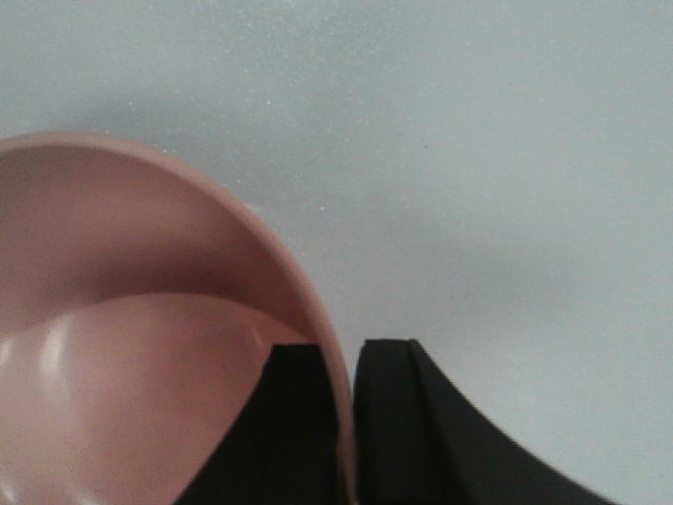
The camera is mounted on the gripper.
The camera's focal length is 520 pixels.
Operator: From the camera, how far is the spot at [527, 67]?
Robot: Roughly 0.175 m.
Operator: Checking: how far is the spot at [29, 340] from my camera right now?
Robot: Its depth is about 0.149 m.
Operator: Is the spot at [287, 472] in front of the spot at [631, 35], as seen from the camera? Yes or no?
Robot: Yes.
Operator: How far apart, point to point, are the spot at [171, 343] and the spot at [29, 340]?
Robot: About 0.039 m apart.
Operator: Distance of the spot at [171, 343] from camera < 0.24 m? Yes or no?
Robot: Yes.
Operator: What's the straight distance from the spot at [287, 472] over to the spot at [527, 67]?
Robot: ~0.155 m
